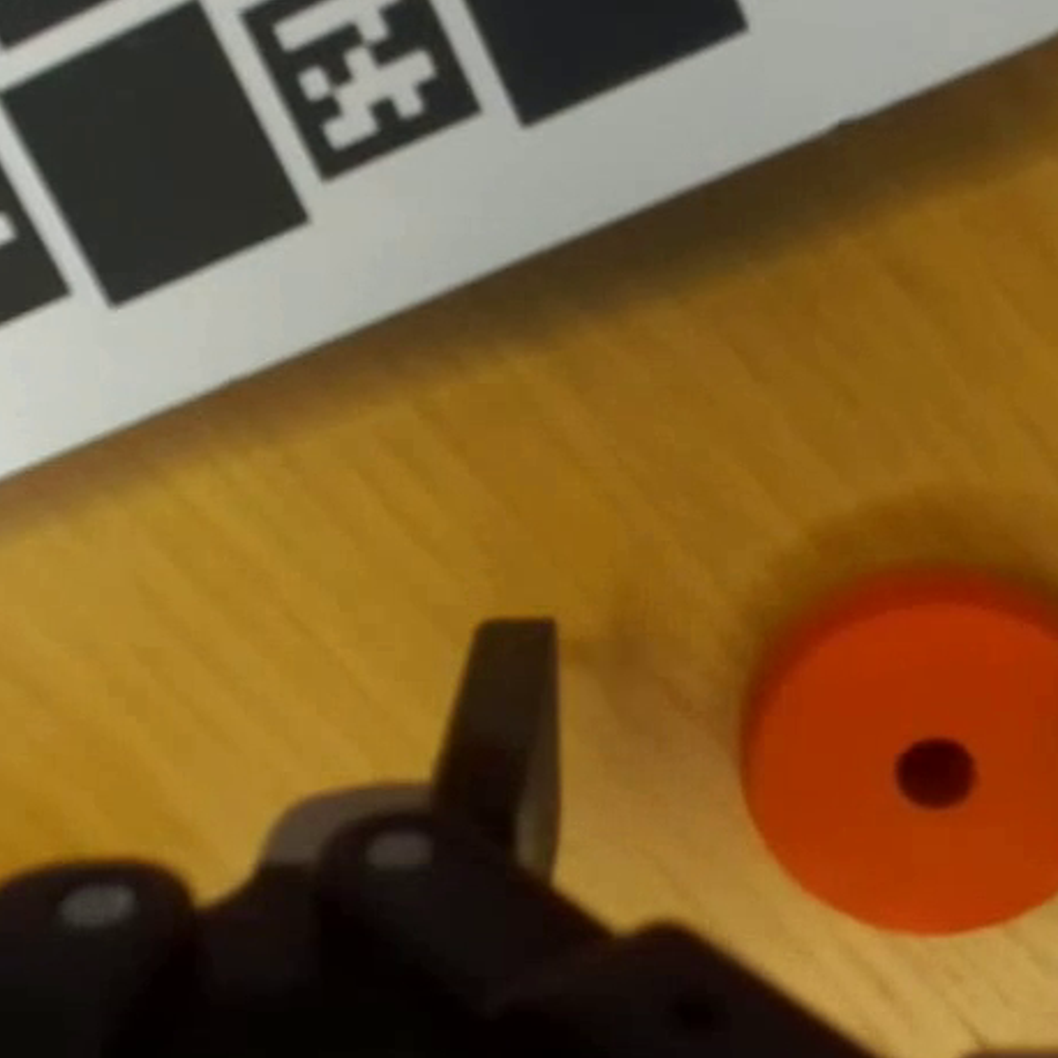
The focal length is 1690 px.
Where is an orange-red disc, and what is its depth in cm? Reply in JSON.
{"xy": [922, 703], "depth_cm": 15.9}
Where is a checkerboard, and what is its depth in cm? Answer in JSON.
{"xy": [114, 79], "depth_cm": 14.0}
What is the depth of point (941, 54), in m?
0.132
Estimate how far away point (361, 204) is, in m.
0.141
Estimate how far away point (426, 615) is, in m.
0.169
